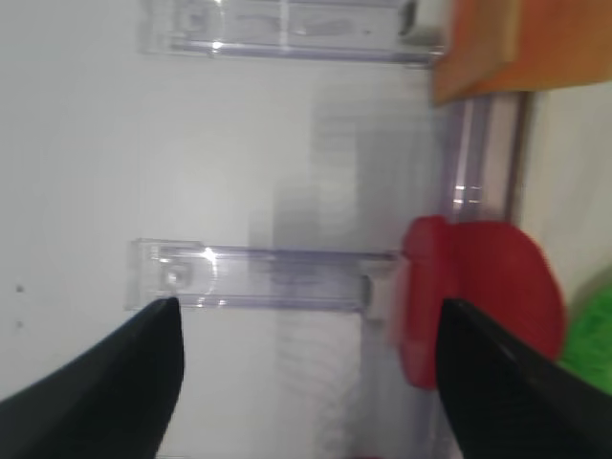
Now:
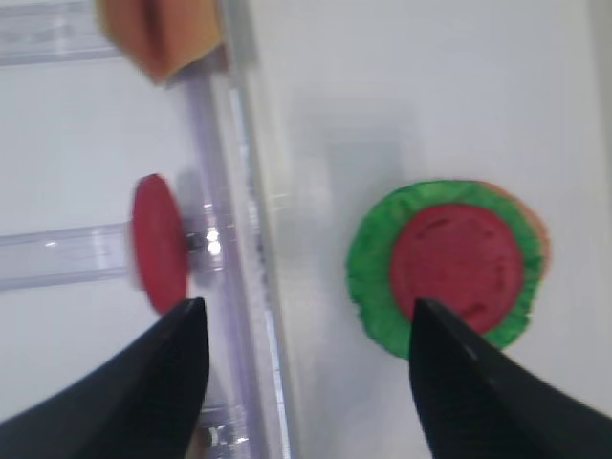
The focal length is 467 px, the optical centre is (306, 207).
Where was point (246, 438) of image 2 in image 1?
out of view
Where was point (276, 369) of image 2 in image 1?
hidden
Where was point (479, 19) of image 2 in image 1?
out of view
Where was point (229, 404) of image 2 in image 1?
out of view
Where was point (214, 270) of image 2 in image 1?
hidden
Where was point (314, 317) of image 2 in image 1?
hidden
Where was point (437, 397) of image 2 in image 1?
on the gripper
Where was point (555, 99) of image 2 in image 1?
out of view
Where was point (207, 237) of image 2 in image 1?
hidden
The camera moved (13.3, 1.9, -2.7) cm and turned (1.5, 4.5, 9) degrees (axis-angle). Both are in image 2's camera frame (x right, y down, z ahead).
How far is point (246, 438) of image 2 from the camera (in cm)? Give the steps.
Same point in image 1: out of view, so can't triangulate
Depth by eye ~ 29.5 cm
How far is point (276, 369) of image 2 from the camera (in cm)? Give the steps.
Same point in image 1: hidden, so can't triangulate
Depth by eye ~ 29.7 cm
